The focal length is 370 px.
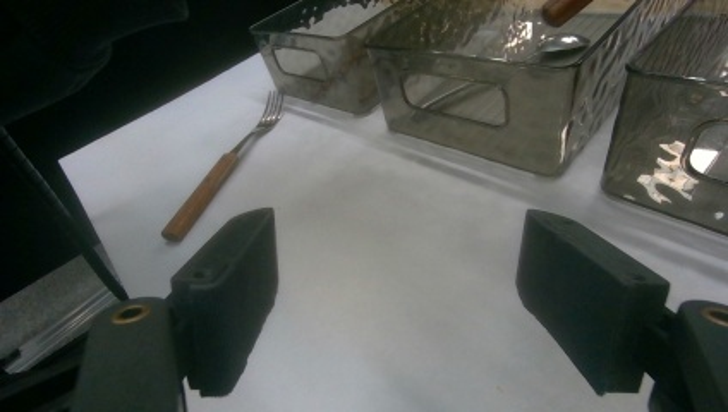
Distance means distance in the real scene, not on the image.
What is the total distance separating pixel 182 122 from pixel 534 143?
0.397 metres

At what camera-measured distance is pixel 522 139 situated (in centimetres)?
23.1

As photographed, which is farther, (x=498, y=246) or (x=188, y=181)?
(x=188, y=181)

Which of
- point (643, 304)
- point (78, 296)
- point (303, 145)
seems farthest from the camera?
point (78, 296)

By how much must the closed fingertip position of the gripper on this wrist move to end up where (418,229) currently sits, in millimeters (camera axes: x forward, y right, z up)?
(127, 26, -8)

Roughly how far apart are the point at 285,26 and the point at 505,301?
0.382 meters

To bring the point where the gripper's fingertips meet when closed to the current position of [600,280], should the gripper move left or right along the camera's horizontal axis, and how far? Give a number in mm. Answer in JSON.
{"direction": "right", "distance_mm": 36}

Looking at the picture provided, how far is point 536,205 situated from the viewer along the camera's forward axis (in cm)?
22.8

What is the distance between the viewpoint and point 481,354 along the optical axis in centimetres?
17.4

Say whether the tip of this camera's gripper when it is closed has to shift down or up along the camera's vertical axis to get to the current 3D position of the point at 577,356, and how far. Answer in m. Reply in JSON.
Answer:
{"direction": "down", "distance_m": 0.025}

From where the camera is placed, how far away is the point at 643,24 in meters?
0.239

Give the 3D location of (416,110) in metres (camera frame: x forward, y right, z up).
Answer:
(0.284, 0.040, 0.072)

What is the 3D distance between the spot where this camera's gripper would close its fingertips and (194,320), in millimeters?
62

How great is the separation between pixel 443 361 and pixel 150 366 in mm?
151

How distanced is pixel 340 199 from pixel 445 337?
0.130m

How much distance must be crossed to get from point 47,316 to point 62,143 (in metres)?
0.583

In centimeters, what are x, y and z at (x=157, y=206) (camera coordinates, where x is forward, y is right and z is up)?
(33.3, -18.5, -0.1)

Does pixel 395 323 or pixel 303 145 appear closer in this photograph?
pixel 395 323

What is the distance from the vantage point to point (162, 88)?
0.953 m

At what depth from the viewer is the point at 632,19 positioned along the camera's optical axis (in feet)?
0.721

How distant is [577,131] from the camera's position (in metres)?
0.227

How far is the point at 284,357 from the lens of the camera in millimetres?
198

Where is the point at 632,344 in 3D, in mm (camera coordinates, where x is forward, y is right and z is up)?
(67, 49, -25)

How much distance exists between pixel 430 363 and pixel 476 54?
0.321m

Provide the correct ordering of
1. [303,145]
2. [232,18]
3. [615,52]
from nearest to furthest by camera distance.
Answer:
[615,52]
[303,145]
[232,18]

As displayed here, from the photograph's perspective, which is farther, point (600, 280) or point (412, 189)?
point (412, 189)

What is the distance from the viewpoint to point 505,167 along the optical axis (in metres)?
0.258
